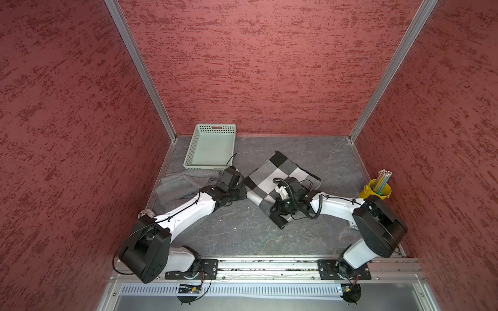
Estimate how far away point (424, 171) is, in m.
0.75
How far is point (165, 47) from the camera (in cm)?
84.4
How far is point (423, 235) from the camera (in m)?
0.75
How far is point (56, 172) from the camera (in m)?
0.53
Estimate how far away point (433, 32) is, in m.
0.71
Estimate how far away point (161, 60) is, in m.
0.89
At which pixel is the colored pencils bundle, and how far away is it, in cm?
(383, 176), 84.8 cm
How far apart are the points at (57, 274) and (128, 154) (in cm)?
44.8
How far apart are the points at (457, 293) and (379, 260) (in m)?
0.22
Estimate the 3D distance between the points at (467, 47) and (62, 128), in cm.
126.6
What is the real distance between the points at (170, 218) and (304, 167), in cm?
78.7
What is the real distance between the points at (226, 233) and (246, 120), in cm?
65.4
